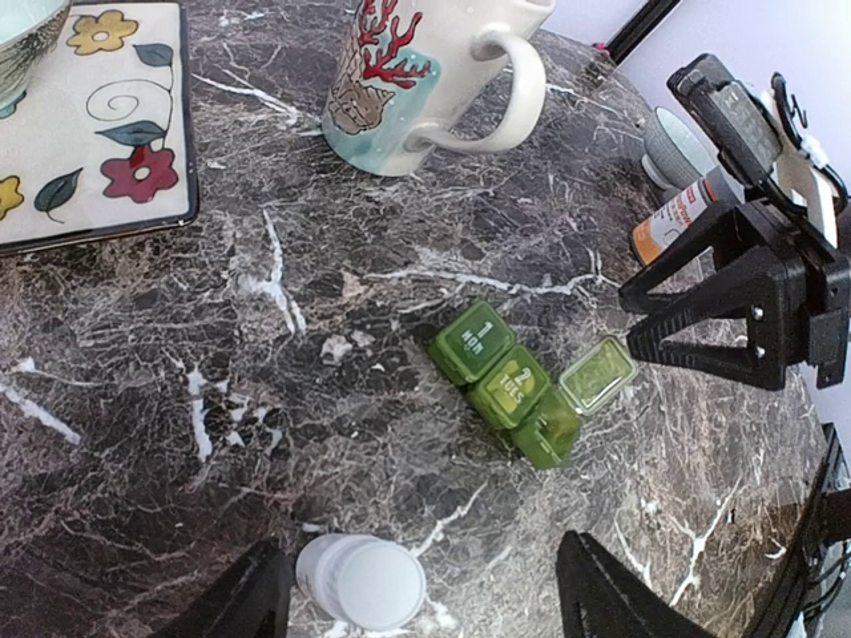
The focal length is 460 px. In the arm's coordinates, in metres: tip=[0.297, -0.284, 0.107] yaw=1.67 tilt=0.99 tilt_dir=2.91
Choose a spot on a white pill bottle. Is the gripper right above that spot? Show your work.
White pill bottle: pixel (362, 582)
Spot straight below the gripper: (369, 558)
Error right in the image ≈ -0.002 m
Error up in the image ≈ -0.008 m
Image right, in the arm's axes = (cos(yaw), sin(yaw)) = (cos(1.67), sin(1.67)) = (-0.099, 0.995)
Image up, in the arm's axes = (-sin(yaw), cos(yaw)) = (-0.995, -0.099)
Move = error right · image right + error up · image up = -0.002 · (-0.099, 0.995) + (-0.008) · (-0.995, -0.099) = (0.008, -0.001) m
Goal = tip + move = (0.297, -0.284) + (0.008, -0.001) = (0.305, -0.285) m
Distance to move = √(0.008² + (-0.001)²) = 0.008 m
Lined up (within 0.02 m)? 0.008 < 0.02, so yes
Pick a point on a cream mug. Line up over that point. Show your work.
Cream mug: pixel (426, 73)
Spot straight below the gripper: (369, 558)
Error right in the image ≈ 0.009 m
Error up in the image ≈ 0.201 m
Image right, in the arm's axes = (cos(yaw), sin(yaw)) = (cos(1.67), sin(1.67)) = (-0.099, 0.995)
Image up, in the arm's axes = (-sin(yaw), cos(yaw)) = (-0.995, -0.099)
Move = error right · image right + error up · image up = 0.009 · (-0.099, 0.995) + 0.201 · (-0.995, -0.099) = (-0.201, -0.011) m
Goal = tip + move = (0.297, -0.284) + (-0.201, -0.011) = (0.096, -0.295) m
Distance to move = √((-0.201)² + (-0.011)²) = 0.201 m
Lined up already (within 0.02 m)? 0.201 ≥ 0.02, so no
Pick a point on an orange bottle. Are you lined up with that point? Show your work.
Orange bottle: pixel (672, 219)
Spot straight below the gripper: (369, 558)
Error right in the image ≈ 0.250 m
Error up in the image ≈ 0.228 m
Image right, in the arm's axes = (cos(yaw), sin(yaw)) = (cos(1.67), sin(1.67)) = (-0.099, 0.995)
Image up, in the arm's axes = (-sin(yaw), cos(yaw)) = (-0.995, -0.099)
Move = error right · image right + error up · image up = 0.250 · (-0.099, 0.995) + 0.228 · (-0.995, -0.099) = (-0.252, 0.226) m
Goal = tip + move = (0.297, -0.284) + (-0.252, 0.226) = (0.045, -0.058) m
Distance to move = √((-0.252)² + 0.226²) = 0.338 m
Lined up (within 0.02 m)? 0.338 ≥ 0.02, so no
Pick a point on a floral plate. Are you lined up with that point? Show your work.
Floral plate: pixel (93, 126)
Spot straight below the gripper: (369, 558)
Error right in the image ≈ -0.153 m
Error up in the image ≈ 0.187 m
Image right, in the arm's axes = (cos(yaw), sin(yaw)) = (cos(1.67), sin(1.67)) = (-0.099, 0.995)
Image up, in the arm's axes = (-sin(yaw), cos(yaw)) = (-0.995, -0.099)
Move = error right · image right + error up · image up = -0.153 · (-0.099, 0.995) + 0.187 · (-0.995, -0.099) = (-0.171, -0.171) m
Goal = tip + move = (0.297, -0.284) + (-0.171, -0.171) = (0.126, -0.455) m
Distance to move = √((-0.171)² + (-0.171)²) = 0.242 m
Lined up (within 0.02 m)? 0.242 ≥ 0.02, so no
